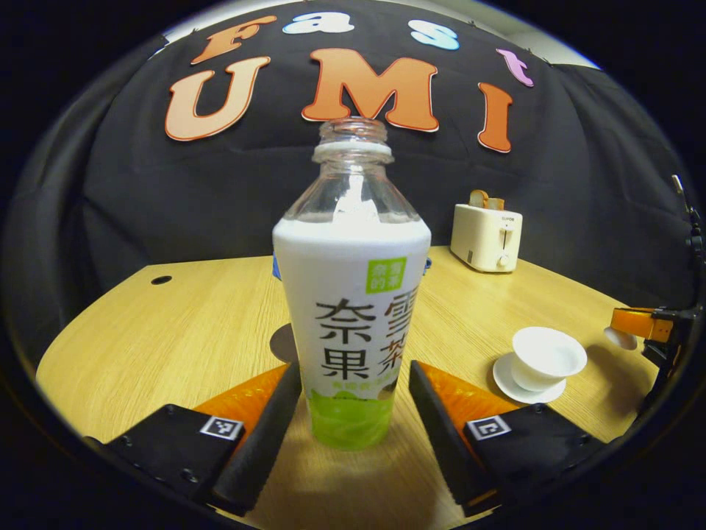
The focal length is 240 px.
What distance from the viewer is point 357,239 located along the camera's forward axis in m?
0.08

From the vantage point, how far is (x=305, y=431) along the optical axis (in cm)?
14.6

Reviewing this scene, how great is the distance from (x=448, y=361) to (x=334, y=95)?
2.184 feet

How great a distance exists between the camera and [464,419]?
0.07 meters

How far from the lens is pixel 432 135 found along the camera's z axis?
54.5 centimetres

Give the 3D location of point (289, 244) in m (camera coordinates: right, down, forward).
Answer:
(-0.023, -0.008, 0.083)

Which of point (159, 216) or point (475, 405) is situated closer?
point (475, 405)

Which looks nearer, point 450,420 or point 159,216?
point 450,420

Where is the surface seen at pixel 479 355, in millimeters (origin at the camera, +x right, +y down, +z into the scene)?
(144, 117, 222)

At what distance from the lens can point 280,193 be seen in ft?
1.77

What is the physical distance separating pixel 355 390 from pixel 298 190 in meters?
0.54

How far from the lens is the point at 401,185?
58.1 cm

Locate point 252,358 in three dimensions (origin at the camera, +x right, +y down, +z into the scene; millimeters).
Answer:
(-116, 122, 234)

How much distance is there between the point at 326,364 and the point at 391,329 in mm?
36

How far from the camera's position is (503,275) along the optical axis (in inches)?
18.14

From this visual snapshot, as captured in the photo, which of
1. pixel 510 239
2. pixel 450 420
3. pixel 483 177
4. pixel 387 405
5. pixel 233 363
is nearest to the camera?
pixel 450 420

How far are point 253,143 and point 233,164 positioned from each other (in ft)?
0.25

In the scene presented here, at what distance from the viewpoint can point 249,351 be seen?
24.6cm

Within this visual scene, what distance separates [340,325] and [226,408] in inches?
2.93

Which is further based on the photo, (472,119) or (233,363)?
(472,119)

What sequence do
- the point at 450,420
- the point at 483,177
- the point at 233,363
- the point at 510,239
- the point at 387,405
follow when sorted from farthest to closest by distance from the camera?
the point at 483,177 > the point at 510,239 > the point at 233,363 > the point at 387,405 > the point at 450,420

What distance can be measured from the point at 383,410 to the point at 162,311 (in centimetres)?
40.2

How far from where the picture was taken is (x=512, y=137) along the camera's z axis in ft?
1.96
